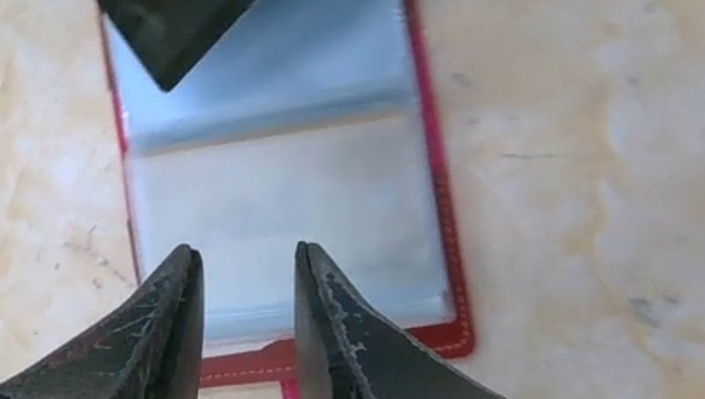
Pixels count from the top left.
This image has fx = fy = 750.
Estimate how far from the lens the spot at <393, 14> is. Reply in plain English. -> The distance between the lens and the spot at <393, 14> is 22.8 cm.
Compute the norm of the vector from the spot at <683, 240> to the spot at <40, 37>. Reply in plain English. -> The straight-line distance between the spot at <683, 240> and the spot at <40, 37> is 21.6 cm.
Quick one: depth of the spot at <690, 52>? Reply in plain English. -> From where the picture was taken, the spot at <690, 52> is about 23.0 cm away.
